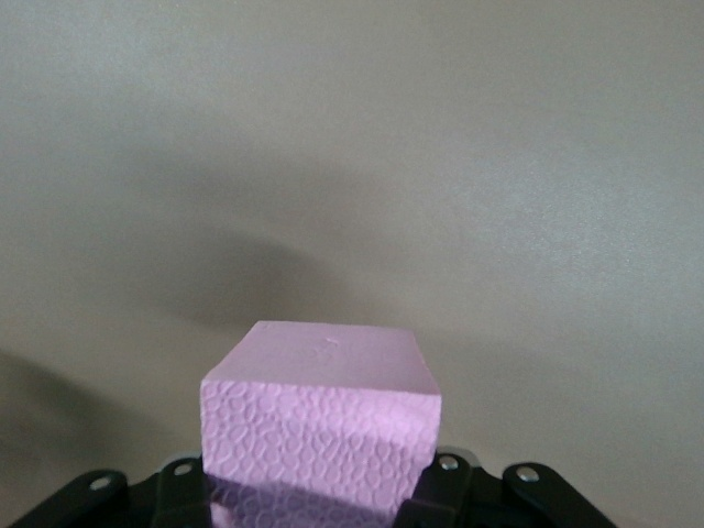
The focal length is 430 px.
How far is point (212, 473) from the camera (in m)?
0.110
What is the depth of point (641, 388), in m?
0.285
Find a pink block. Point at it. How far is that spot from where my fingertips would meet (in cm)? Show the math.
Where the fingertips would meet: at (326, 420), depth: about 16.4 cm
Pink block: at (321, 413), depth: about 10.7 cm
Ahead = object depth - fingertip depth = 10.7 - 16.4 = -5.7 cm
Right of the fingertips: about 0.3 cm
Down from the fingertips: about -2.3 cm
Straight-line distance = sqrt(ahead^2 + right^2 + down^2) = sqrt((-5.7)^2 + 0.3^2 + (-2.3)^2) = 6.2 cm
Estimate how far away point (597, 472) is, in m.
0.298
